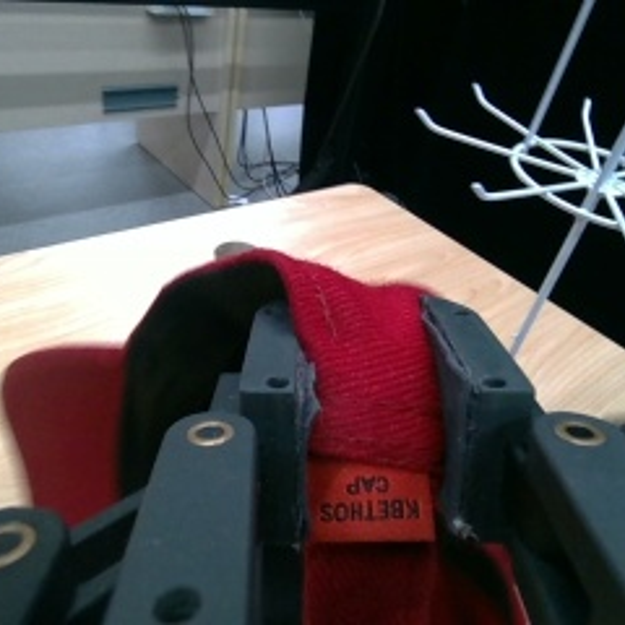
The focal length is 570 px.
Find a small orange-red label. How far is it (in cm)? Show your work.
Pixel: (373, 501)
Edges: (371, 467), (371, 542)
Size in pixels = 542 - 467 = 75 px
Actual size: about 1.1 cm
Distance from the camera = focal length * actual size / size in pixels = 570 * 1.1 / 75 = 8.4 cm
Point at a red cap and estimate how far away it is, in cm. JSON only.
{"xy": [365, 352], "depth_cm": 9.2}
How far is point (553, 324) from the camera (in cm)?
55.8
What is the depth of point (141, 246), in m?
0.549
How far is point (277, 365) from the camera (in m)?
0.082
